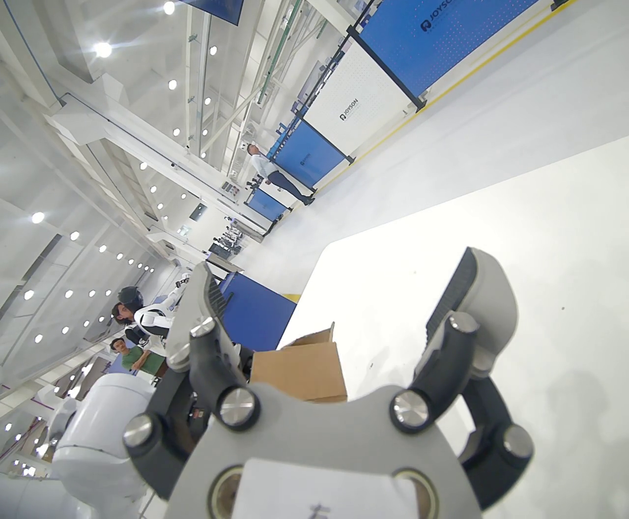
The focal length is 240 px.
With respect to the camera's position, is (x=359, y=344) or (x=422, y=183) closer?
(x=359, y=344)

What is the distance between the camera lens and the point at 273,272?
4051mm

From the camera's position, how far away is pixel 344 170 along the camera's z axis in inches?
166.11

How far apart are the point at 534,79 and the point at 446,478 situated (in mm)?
2375

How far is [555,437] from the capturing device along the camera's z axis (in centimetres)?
21.3

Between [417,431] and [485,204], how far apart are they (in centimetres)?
51.5

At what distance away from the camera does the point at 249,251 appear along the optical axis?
19.769ft

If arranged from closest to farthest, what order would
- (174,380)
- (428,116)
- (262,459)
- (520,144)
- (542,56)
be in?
(262,459), (174,380), (520,144), (542,56), (428,116)

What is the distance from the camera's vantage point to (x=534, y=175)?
400mm

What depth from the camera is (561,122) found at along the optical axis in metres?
1.19

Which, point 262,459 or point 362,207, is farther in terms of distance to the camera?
point 362,207

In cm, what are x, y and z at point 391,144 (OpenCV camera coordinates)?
(93.9, -135.7, 309.4)

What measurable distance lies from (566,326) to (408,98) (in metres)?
3.48

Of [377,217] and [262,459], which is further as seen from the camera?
[377,217]

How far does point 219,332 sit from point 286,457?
0.05m

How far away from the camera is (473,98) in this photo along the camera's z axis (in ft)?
6.79

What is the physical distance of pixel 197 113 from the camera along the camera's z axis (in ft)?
17.73

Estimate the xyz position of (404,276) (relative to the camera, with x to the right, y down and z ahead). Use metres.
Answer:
(0.185, 0.061, 0.523)

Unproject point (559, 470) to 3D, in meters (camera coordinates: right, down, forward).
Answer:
(0.223, 0.208, 0.195)

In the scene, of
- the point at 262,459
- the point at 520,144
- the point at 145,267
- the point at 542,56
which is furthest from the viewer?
the point at 145,267

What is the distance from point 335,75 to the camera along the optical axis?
10.018ft

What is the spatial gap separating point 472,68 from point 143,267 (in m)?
7.57

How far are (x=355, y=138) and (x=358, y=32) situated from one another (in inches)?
53.98
